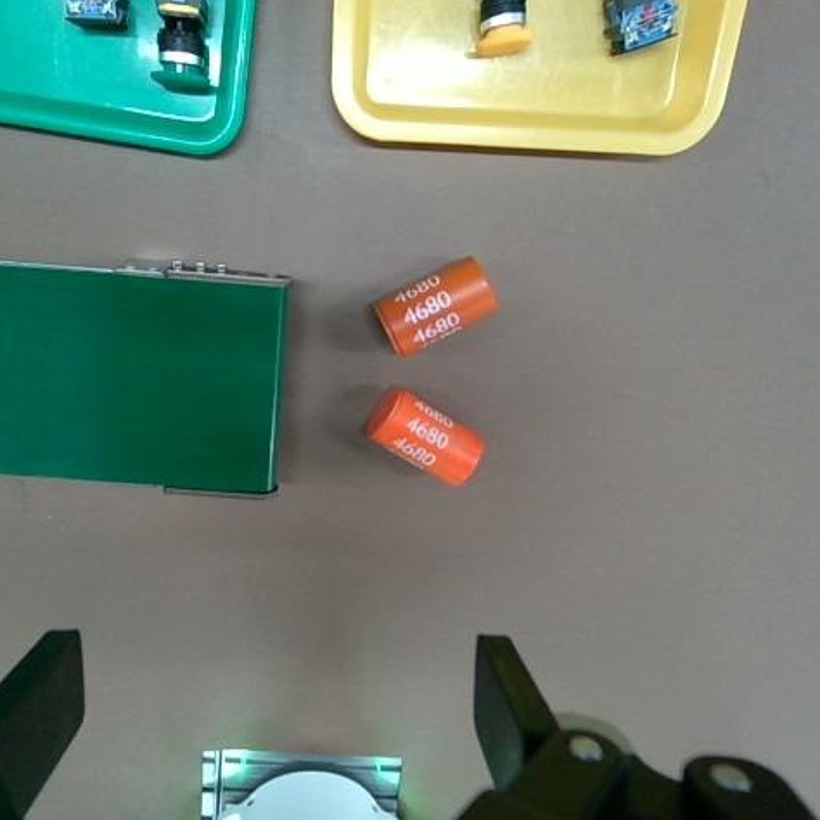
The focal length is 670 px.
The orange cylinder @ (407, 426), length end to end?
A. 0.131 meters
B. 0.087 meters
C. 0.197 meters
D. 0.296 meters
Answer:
B
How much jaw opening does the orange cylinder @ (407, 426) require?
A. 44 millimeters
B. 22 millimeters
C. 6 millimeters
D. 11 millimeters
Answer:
A
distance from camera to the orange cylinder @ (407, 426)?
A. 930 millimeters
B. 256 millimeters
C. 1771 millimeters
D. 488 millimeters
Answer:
D
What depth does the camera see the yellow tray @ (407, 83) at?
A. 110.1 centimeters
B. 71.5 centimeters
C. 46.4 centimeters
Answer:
C
